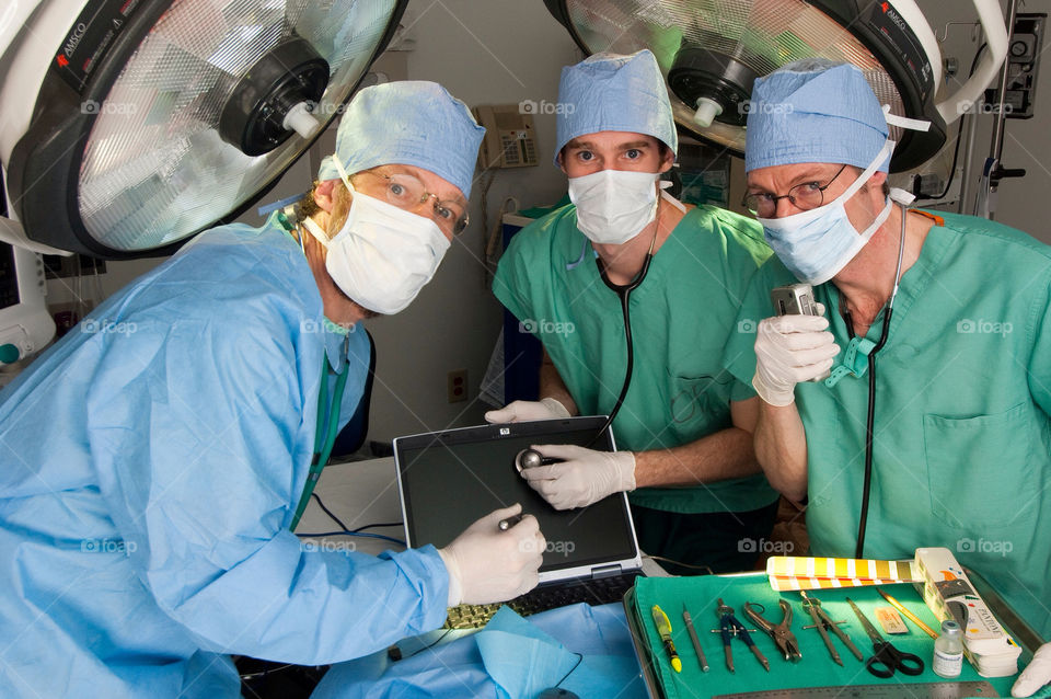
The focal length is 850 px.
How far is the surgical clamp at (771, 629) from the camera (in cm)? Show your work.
Edges: (749, 602), (800, 660)
Actual span ~ 9.4 cm
Span in the image = sqrt((800 - 749)**2 + (660 - 602)**2) = 77 px
Depth = focal length * actual span / span in the image = 850 * 9.4 / 77 = 103.8 cm
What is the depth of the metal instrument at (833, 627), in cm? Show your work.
Edges: (804, 591), (859, 662)
Actual span ~ 11.2 cm
Span in the image = sqrt((859 - 804)**2 + (662 - 591)**2) = 90 px
Depth = focal length * actual span / span in the image = 850 * 11.2 / 90 = 105.8 cm
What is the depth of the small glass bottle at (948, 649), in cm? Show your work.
Edges: (951, 620), (946, 678)
Actual span ~ 6.6 cm
Span in the image = sqrt((951 - 946)**2 + (678 - 620)**2) = 58 px
Depth = focal length * actual span / span in the image = 850 * 6.6 / 58 = 96.7 cm
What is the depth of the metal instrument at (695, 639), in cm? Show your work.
Edges: (683, 607), (706, 672)
Actual span ~ 8.3 cm
Span in the image = sqrt((706 - 683)**2 + (672 - 607)**2) = 69 px
Depth = focal length * actual span / span in the image = 850 * 8.3 / 69 = 102.2 cm
